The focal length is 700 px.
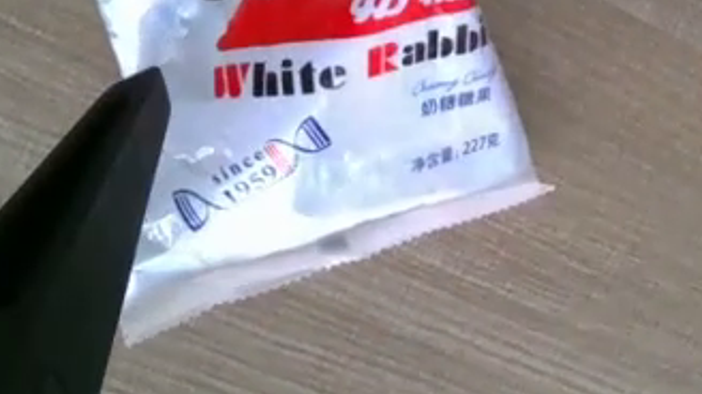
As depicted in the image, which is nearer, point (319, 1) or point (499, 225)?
point (319, 1)

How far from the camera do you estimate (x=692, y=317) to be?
0.858 feet

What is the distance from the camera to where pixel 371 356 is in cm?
25.5

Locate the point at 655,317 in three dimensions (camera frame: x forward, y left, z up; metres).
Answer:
(0.260, -0.113, -0.045)

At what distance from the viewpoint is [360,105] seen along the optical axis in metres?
0.189

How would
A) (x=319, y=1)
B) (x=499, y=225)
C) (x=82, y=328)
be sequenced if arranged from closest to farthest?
(x=82, y=328) < (x=319, y=1) < (x=499, y=225)

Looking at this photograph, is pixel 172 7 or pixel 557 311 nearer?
pixel 172 7

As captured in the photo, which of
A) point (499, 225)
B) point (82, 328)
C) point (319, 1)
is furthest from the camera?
point (499, 225)

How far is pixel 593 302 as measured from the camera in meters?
0.257

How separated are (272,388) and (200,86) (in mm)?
119

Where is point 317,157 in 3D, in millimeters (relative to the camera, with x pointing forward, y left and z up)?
(194, 9, 11)

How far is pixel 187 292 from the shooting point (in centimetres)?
21.1

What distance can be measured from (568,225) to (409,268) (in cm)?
5.9

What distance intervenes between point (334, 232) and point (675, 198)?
0.130 meters

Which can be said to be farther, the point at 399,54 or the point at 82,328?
the point at 399,54

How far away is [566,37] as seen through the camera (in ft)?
0.764

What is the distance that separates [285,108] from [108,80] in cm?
7.4

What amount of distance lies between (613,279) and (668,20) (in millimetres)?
95

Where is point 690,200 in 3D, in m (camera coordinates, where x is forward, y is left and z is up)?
(0.251, -0.124, -0.001)

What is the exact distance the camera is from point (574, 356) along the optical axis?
26.1 centimetres

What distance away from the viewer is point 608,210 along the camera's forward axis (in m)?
0.249

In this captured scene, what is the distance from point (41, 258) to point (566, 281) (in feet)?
0.677

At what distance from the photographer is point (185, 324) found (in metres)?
0.248
